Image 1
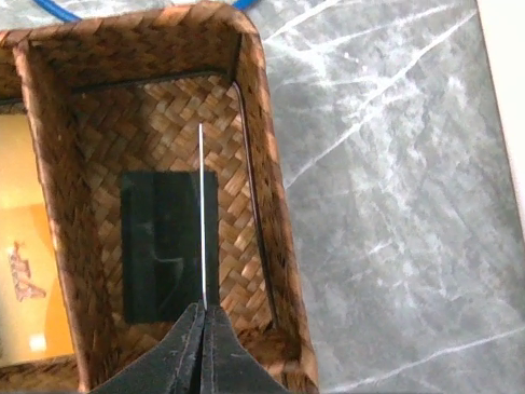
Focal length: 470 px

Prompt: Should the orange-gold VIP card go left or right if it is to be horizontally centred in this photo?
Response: right

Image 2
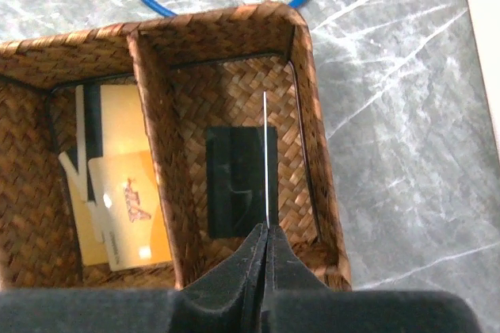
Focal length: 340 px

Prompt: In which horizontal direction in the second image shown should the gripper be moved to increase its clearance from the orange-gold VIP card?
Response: right

